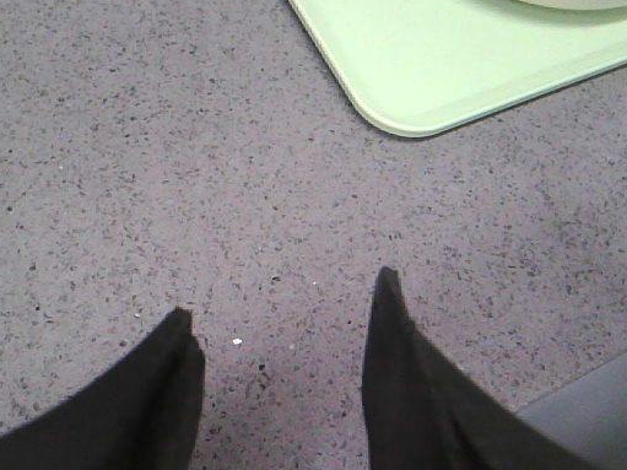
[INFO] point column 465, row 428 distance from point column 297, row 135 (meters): 0.253
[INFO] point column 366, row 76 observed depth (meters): 0.340
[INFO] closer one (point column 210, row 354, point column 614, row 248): point column 210, row 354
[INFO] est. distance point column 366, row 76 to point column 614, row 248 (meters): 0.159
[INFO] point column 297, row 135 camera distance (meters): 0.319
